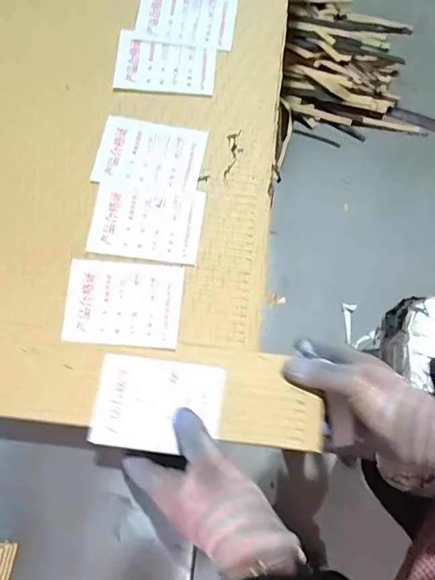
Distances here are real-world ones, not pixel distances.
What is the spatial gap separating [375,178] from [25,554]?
1303 mm

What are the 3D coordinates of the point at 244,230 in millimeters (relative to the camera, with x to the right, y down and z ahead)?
(26, -57, 448)

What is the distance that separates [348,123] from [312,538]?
3.718 ft

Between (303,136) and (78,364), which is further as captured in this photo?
(303,136)

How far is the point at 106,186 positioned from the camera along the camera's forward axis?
0.451 metres

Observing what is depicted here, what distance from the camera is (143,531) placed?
0.436 meters

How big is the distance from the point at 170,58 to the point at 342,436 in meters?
0.426

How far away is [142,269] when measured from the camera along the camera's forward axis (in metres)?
0.430

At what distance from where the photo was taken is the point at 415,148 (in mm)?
1378

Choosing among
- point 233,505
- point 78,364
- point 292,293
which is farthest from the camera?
point 292,293

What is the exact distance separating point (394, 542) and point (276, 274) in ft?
2.775

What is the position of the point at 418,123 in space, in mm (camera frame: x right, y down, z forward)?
(598, -496, 1380)

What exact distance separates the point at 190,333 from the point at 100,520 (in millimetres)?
197

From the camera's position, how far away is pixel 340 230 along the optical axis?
1496mm

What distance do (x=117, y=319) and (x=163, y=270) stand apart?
6.2 centimetres

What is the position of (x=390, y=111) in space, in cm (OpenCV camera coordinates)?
(50.8, -52.4, 136.3)

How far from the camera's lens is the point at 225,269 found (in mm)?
437

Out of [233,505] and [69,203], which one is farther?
[69,203]

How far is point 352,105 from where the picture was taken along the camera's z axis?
1333 mm

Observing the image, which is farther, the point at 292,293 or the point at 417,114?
the point at 292,293

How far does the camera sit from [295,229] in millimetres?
1514

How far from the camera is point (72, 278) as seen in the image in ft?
1.407

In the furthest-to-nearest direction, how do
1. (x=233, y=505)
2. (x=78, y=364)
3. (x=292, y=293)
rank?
(x=292, y=293), (x=78, y=364), (x=233, y=505)
